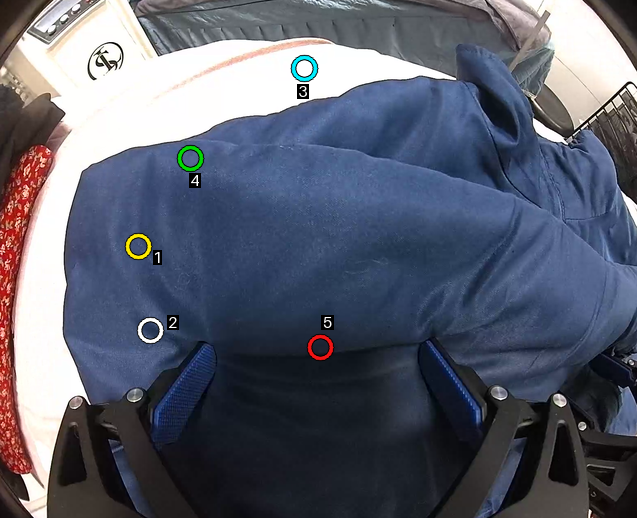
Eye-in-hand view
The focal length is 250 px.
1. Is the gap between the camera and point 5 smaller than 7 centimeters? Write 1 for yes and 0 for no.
0
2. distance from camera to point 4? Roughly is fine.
9 centimeters
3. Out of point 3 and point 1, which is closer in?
Point 1
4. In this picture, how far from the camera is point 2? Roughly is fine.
9 centimeters
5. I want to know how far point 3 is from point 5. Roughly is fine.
21 centimeters
